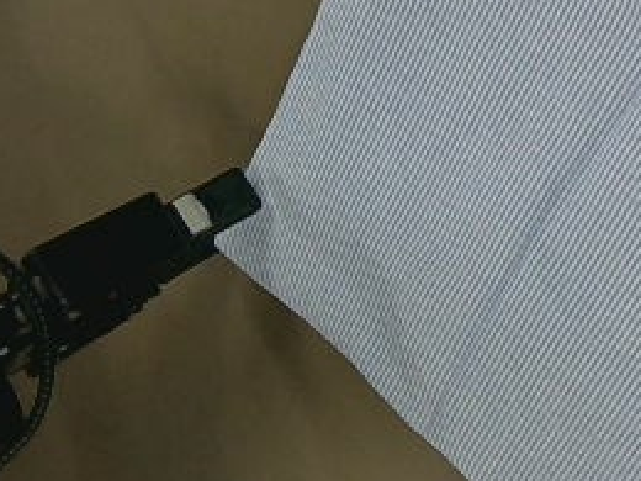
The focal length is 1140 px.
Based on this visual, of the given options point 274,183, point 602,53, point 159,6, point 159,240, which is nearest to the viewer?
point 602,53

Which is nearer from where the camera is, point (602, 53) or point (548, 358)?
point (602, 53)

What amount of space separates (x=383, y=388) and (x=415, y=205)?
87mm

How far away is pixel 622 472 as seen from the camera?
44.3 centimetres

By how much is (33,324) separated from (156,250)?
0.056 m

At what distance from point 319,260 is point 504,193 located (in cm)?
10.0

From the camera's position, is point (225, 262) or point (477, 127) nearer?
point (477, 127)

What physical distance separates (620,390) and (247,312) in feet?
0.654

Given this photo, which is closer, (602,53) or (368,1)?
(602,53)

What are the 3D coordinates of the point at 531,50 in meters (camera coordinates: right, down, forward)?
(0.079, -0.071, 0.419)

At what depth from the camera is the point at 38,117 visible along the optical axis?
0.627 meters

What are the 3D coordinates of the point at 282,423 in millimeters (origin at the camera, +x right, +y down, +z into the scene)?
(-17, 88, 569)

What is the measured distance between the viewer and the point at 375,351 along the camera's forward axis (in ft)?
1.639

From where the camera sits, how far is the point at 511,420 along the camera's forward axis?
1.535 feet

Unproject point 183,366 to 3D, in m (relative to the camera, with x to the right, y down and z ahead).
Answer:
(-0.068, 0.063, 0.604)

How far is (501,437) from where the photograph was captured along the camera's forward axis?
0.473 metres

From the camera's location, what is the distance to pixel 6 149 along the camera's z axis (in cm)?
65.2

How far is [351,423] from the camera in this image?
0.539 m

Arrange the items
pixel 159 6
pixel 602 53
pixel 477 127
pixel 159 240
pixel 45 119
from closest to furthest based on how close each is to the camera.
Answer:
pixel 602 53
pixel 477 127
pixel 159 240
pixel 159 6
pixel 45 119

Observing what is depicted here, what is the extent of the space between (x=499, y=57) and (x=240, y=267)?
18.7 centimetres

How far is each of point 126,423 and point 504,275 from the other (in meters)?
0.276

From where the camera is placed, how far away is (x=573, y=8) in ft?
1.329

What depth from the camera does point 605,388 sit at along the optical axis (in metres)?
0.438
